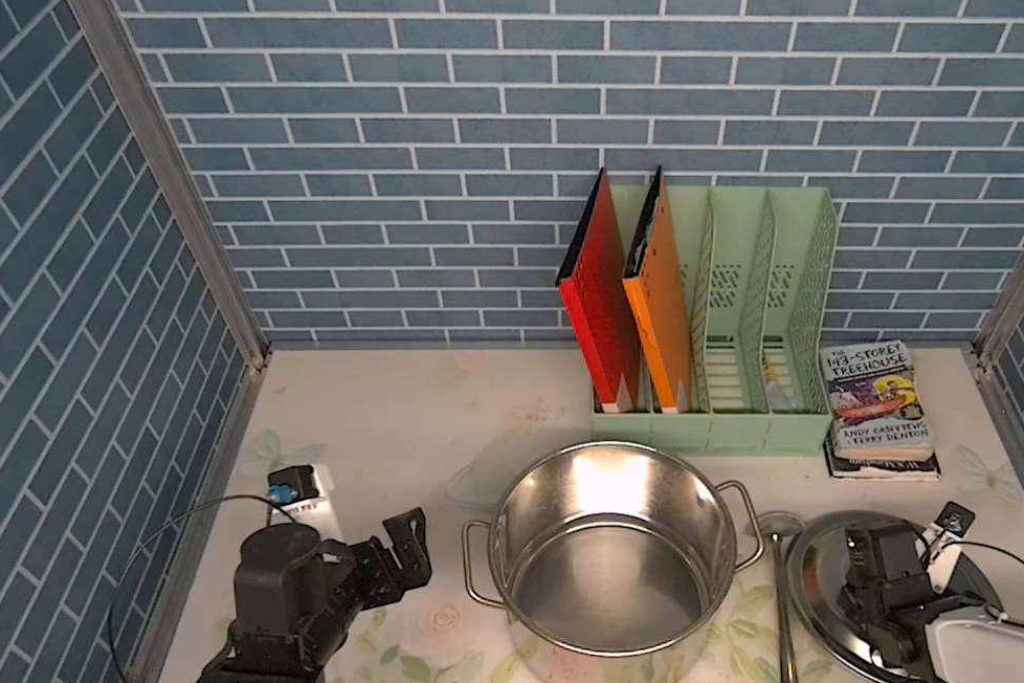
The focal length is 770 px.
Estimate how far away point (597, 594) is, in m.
0.967
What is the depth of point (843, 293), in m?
1.186
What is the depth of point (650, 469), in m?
0.821
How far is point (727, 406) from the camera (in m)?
1.157
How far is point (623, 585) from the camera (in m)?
0.999
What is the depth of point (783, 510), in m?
1.045
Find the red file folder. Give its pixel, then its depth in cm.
(592, 279), 90.2 cm
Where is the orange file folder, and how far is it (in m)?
(650, 274), 0.905 m
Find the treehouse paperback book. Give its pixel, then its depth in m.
(877, 415), 1.089 m
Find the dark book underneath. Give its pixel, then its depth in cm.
(928, 464), 106.8 cm
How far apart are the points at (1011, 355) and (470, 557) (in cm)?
94.1
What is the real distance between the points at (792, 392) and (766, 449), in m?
0.138
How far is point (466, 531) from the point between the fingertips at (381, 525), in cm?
8.9
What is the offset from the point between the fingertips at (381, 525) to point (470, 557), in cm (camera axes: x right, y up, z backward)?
8.7, -3.6, -1.9
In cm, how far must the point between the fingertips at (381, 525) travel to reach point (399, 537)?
9.6
